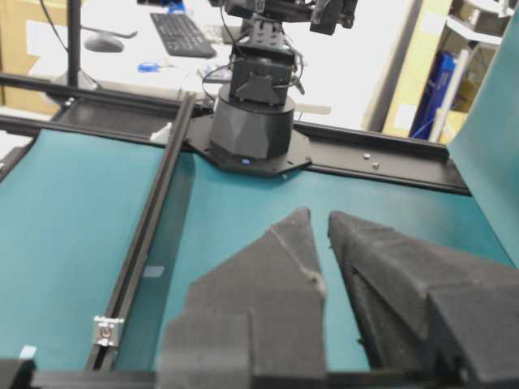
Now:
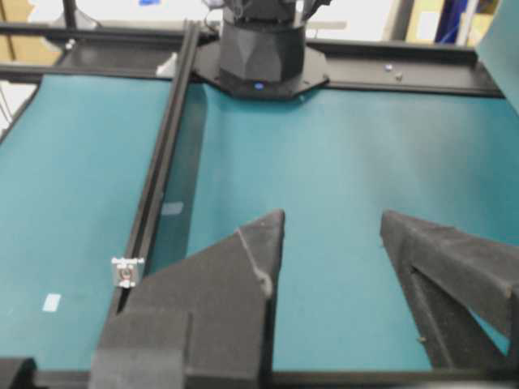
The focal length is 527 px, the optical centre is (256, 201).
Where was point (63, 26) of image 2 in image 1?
[65, 84]
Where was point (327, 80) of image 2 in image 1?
[309, 162]
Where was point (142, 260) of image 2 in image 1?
[122, 320]
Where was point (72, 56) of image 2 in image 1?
[70, 113]
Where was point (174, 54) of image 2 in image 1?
[169, 123]
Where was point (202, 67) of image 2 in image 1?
[193, 138]
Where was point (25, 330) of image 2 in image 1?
out of view
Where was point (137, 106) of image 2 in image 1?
[128, 168]
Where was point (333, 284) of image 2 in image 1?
hidden
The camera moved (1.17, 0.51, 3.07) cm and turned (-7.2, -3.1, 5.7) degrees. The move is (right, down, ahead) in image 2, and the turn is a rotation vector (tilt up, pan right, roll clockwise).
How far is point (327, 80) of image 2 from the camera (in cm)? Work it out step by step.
Same point in image 1: (309, 162)
Lens distortion: small
Corrected for the turn = (309, 162) rotated by (7.2, 3.1, -5.7) degrees = (332, 87)
Disparity in y = 87 - 80 = 7 px, too small to triangulate
Depth by eye ≈ 79.2 cm
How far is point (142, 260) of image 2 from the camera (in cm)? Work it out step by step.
Same point in image 1: (122, 320)
Lens distortion: small
Corrected for the turn = (122, 320) rotated by (7.2, 3.1, -5.7) degrees = (163, 262)
Disparity in x = 163 - 142 = 21 px
Pixels from centre = 163 - 256 = -93 px
Depth = (focal length × move right - pixels from centre × move ahead) / disparity = (527 × 1.17 - (-93) × 3.07) / 21 = (616.59 - (-285.51)) / 21 = 902.1 / 21 = 43.0 cm
